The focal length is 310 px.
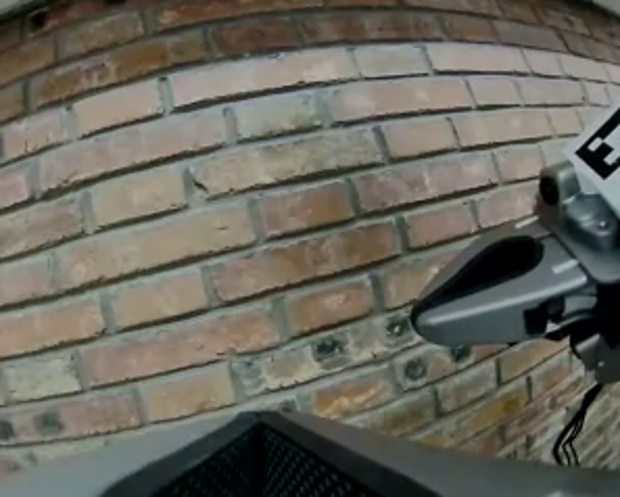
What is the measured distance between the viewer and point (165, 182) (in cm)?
32.3

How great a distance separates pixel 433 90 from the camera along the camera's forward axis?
42.3cm

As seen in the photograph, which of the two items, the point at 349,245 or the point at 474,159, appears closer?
the point at 349,245

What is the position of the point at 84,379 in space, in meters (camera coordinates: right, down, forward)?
(-0.256, 0.153, 0.287)

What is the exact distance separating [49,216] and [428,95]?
51.5 centimetres

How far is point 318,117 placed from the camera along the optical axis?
14.76 inches

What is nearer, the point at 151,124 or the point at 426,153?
the point at 151,124

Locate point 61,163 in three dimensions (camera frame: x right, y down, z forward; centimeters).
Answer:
(-28.2, -10.4, 28.9)

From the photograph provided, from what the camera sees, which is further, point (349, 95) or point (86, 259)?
point (349, 95)

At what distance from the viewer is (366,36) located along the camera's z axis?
0.399 meters

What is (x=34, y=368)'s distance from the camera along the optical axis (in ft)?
0.880

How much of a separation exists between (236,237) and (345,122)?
196mm

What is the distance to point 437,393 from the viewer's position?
408 millimetres

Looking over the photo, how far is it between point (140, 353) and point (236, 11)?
0.446m

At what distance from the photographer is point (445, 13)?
0.441 metres

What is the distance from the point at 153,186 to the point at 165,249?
0.239 feet

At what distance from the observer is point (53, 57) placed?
28.5cm

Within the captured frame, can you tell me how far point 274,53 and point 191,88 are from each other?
0.115 metres

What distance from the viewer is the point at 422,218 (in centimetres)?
40.7

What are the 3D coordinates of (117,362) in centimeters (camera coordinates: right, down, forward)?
(-21.4, 13.0, 29.9)

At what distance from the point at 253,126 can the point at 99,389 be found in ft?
1.194
